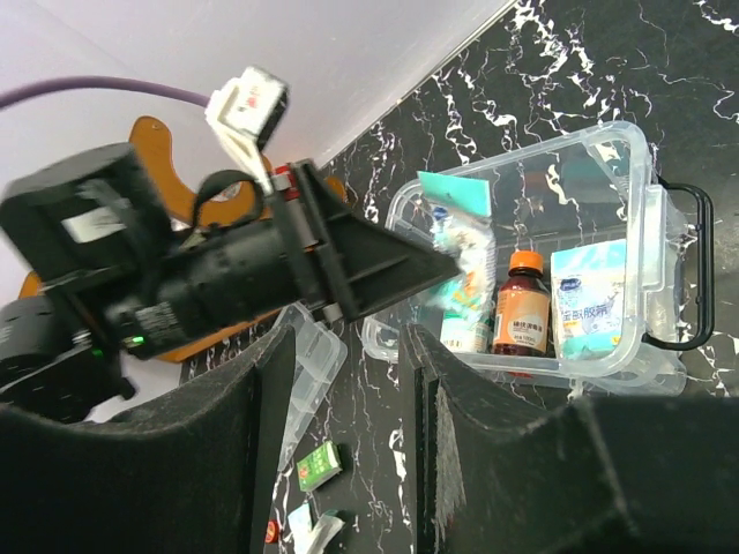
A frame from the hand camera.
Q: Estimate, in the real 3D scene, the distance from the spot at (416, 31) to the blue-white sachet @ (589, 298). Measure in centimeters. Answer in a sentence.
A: Measured point to point, the spot at (416, 31) and the blue-white sachet @ (589, 298) are 49.0 cm apart.
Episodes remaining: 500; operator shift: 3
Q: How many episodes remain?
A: There are 500 episodes remaining.
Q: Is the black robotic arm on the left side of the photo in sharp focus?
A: No, parts of the black robotic arm appear blurred.
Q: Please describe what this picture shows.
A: A black robotic arm reaches towards a clear plastic container holding a bottle and packets on a dark, white-veined surface, with a few small items lying nearby and dark gripper fingers in the foreground.
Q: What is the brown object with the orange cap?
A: It is a small bottle with an orange label.
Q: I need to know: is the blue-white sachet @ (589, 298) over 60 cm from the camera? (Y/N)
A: N
